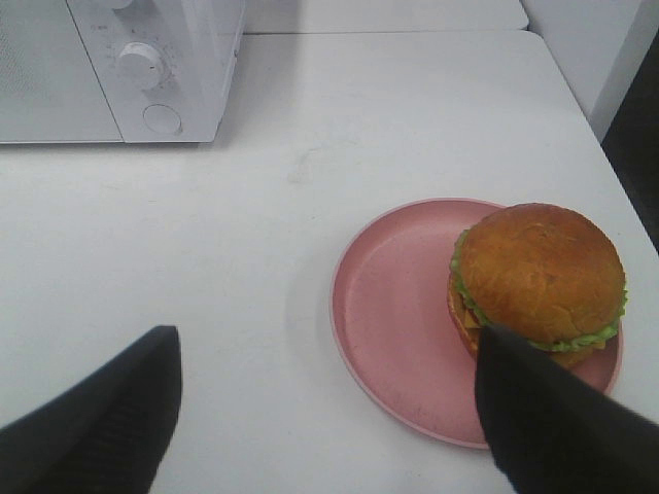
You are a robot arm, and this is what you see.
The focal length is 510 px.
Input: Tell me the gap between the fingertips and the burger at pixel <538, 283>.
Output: Roughly 22 centimeters.
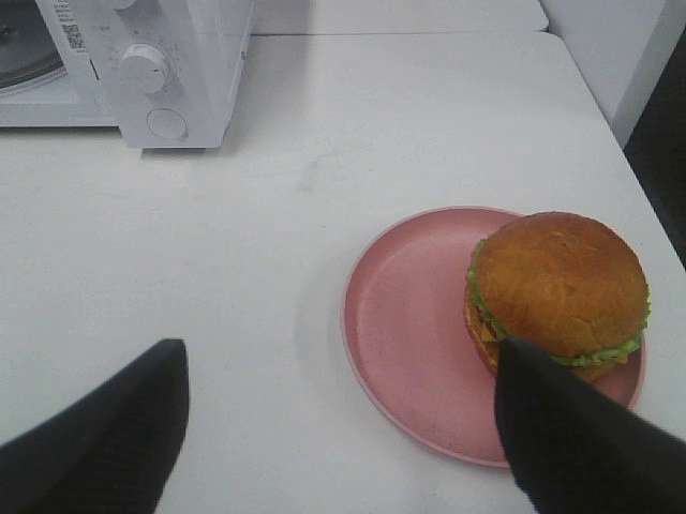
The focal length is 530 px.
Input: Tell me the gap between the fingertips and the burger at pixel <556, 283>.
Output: Roughly 22 centimeters.
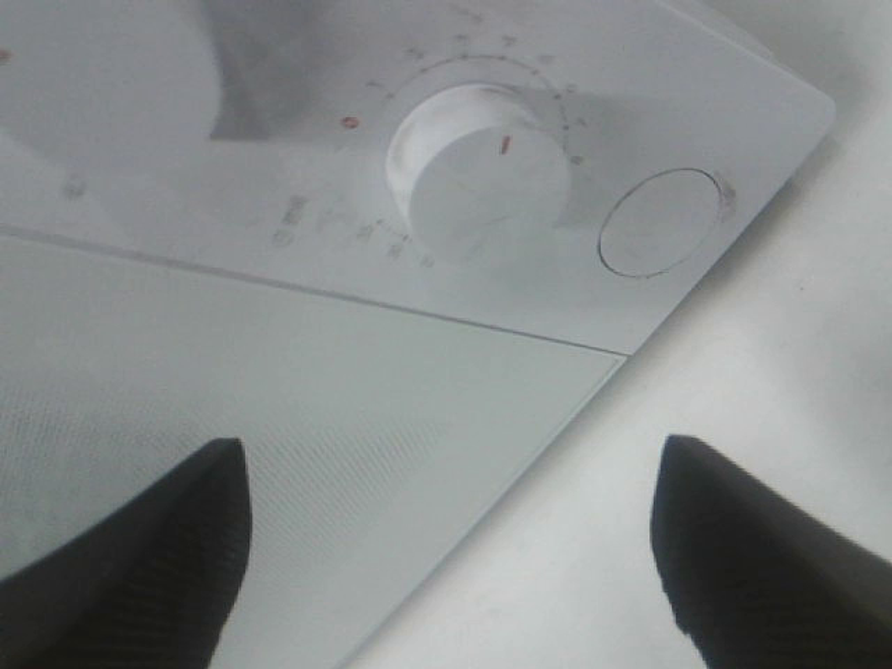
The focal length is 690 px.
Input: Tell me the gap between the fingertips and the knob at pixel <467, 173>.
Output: Roughly 6 centimeters.
